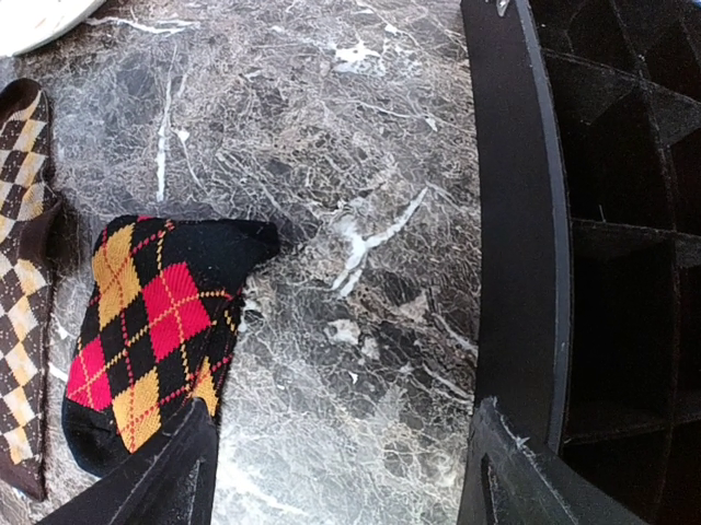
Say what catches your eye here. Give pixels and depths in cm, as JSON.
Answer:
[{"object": "tan sock", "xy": [25, 275], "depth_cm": 18.2}, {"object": "red-and-orange sock", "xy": [153, 329], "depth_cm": 16.7}]

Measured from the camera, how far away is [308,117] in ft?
0.650

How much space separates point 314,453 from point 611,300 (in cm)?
17.3

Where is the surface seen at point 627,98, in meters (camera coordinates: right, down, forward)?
(0.157, -0.089, 0.151)

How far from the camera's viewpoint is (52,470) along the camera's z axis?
6.48 inches

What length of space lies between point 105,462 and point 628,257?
0.290m

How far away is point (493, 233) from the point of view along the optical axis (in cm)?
16.5

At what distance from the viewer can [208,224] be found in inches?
6.20

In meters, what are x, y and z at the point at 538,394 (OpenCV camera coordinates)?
(0.064, 0.044, 0.106)

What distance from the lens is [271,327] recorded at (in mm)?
179

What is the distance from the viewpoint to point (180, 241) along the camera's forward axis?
0.158 metres

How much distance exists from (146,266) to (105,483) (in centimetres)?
12.6

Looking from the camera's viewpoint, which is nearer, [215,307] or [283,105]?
[215,307]

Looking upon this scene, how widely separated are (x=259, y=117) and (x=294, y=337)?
4.82 inches

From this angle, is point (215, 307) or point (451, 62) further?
point (451, 62)

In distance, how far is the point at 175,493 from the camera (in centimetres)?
6.5

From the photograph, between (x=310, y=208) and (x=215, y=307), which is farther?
(x=310, y=208)

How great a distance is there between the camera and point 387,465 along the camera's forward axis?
0.165 metres
